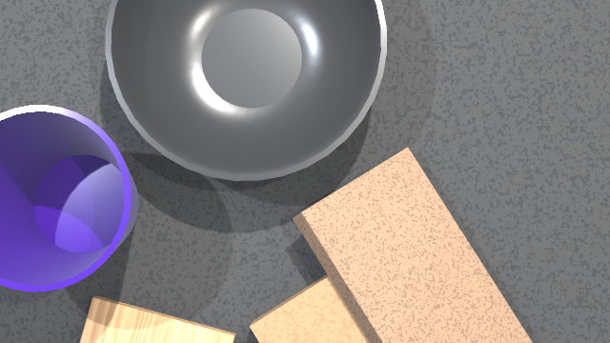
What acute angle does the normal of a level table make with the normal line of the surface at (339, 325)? Around 0°.
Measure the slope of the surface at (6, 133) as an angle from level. Around 81°.
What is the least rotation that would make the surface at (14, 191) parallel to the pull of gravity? Around 9°.
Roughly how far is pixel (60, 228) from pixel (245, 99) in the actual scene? Around 12 centimetres.
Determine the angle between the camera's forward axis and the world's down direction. Around 4°.
